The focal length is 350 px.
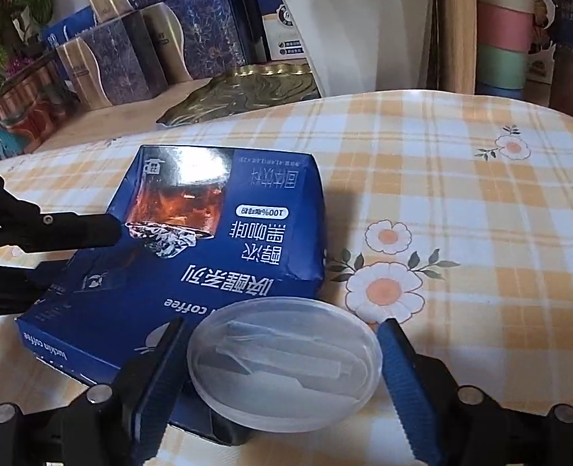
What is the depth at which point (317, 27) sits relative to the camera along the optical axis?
29.3 centimetres

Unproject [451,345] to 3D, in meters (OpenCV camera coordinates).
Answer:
(0.073, 0.049, 0.139)

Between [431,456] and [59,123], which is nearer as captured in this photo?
[431,456]

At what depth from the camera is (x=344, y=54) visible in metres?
0.306

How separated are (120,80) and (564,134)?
26.10 inches

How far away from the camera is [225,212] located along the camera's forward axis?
192mm

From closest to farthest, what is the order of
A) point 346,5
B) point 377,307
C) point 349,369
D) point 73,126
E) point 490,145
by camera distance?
point 349,369, point 377,307, point 490,145, point 346,5, point 73,126

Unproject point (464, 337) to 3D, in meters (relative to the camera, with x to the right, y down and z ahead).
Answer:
(0.081, 0.047, 0.140)

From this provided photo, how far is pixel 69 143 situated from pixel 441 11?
23.14 inches

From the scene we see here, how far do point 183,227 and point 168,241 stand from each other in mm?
12

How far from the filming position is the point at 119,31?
1.566 feet

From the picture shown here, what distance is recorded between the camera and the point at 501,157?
22.8 cm

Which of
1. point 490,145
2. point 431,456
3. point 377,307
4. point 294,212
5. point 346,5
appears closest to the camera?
point 431,456

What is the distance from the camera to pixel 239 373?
118 millimetres

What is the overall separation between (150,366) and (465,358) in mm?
126

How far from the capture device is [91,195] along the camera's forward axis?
294 mm

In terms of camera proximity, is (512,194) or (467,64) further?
(467,64)

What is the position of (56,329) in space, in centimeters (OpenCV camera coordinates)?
(-10.5, 4.3, 13.2)

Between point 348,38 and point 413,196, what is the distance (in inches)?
7.02

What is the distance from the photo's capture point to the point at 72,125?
60.0 cm

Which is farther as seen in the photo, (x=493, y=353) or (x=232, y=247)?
(x=232, y=247)

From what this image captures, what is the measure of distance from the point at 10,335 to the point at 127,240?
12.3 centimetres

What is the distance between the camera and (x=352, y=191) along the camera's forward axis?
0.743 ft
